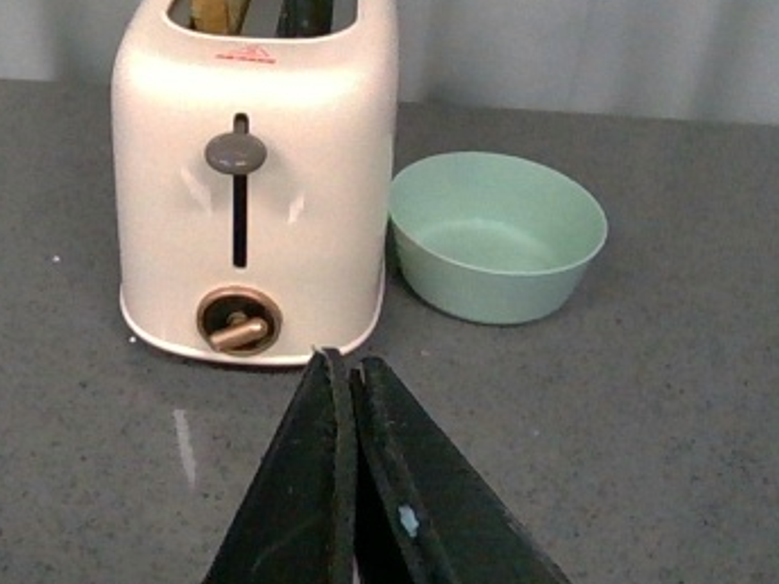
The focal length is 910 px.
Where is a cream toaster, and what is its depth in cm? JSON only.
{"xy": [252, 136], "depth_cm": 35.3}
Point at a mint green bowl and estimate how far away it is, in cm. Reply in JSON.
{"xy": [499, 234], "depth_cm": 55.4}
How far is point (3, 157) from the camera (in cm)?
63.7
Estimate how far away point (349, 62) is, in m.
0.374
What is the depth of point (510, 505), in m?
0.384
